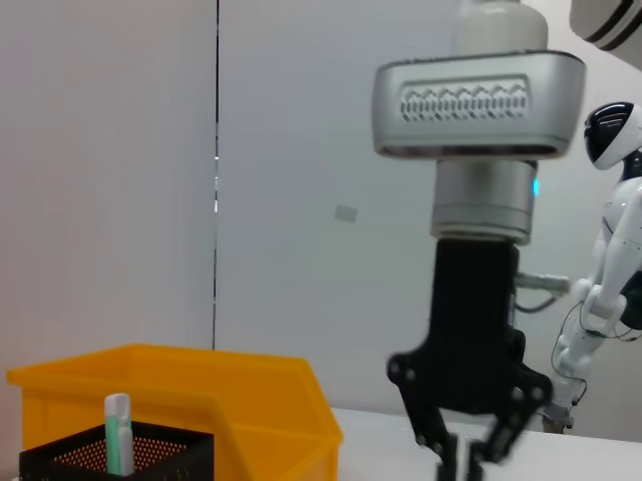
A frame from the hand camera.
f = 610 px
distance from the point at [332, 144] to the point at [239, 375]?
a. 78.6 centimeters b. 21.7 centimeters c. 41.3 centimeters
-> c. 41.3 centimeters
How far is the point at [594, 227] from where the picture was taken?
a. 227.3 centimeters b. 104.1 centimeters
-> a. 227.3 centimeters
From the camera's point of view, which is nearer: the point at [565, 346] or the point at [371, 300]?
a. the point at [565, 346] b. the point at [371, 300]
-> b. the point at [371, 300]
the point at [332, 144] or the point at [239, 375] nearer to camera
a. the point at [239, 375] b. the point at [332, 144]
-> a. the point at [239, 375]
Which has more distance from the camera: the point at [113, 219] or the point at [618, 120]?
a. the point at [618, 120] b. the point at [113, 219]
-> a. the point at [618, 120]
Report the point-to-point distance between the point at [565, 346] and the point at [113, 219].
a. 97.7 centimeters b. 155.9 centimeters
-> b. 155.9 centimeters
